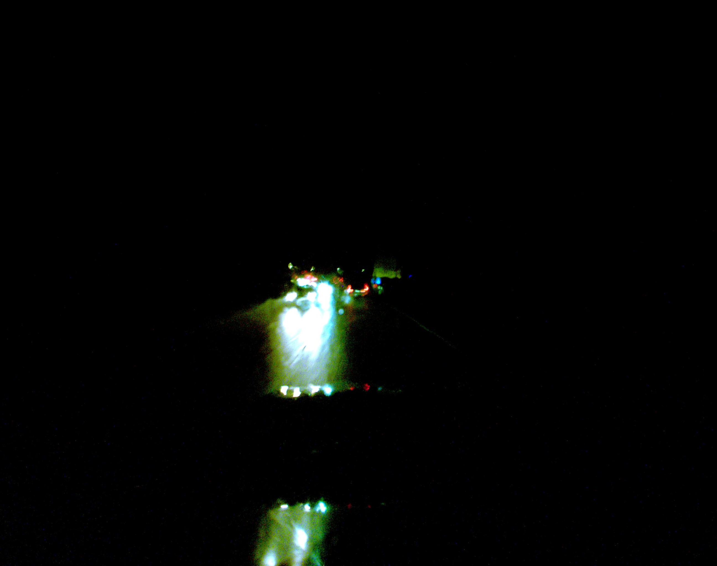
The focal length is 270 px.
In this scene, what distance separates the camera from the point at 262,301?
23.3 m

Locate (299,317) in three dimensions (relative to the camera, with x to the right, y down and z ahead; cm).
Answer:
(-283, 157, 1182)

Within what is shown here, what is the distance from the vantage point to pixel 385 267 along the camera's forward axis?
40.9 m

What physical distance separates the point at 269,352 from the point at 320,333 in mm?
2228

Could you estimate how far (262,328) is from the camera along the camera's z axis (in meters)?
9.16

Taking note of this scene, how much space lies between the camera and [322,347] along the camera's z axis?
634cm

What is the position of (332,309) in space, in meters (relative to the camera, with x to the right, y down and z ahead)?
(-1.76, 1.56, 15.20)

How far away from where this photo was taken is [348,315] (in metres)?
12.3

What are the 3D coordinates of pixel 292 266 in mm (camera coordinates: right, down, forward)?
(-8080, -1696, 30525)

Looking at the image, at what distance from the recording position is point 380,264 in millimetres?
40863

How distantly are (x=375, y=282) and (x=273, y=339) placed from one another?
3384 centimetres

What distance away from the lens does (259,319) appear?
11.7 metres

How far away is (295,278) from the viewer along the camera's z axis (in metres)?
30.4

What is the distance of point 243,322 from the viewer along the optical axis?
1076cm
